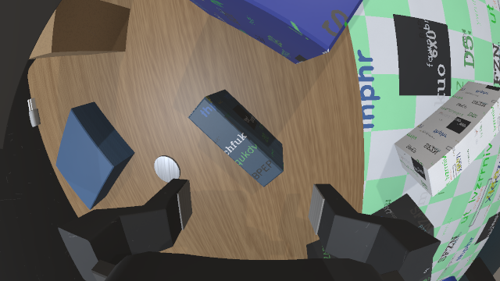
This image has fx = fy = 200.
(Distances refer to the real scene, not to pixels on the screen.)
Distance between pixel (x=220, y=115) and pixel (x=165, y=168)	3.4 inches
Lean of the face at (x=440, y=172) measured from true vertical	90°
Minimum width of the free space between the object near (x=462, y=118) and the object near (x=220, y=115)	3.3 inches
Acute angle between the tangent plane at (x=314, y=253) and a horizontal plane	90°
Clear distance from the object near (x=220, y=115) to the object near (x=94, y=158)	3.2 inches
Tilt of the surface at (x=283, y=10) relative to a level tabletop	1°
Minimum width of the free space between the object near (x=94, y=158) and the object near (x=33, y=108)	3.3 inches
